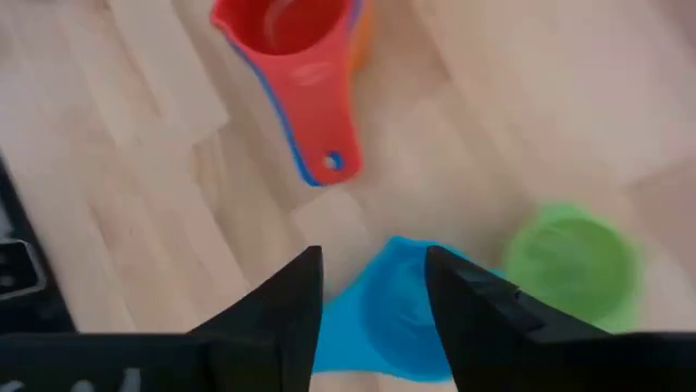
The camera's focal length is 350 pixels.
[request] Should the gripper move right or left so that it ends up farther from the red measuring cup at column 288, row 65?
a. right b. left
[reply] a
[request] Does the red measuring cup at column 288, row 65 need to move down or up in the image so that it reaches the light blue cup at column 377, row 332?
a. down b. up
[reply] a
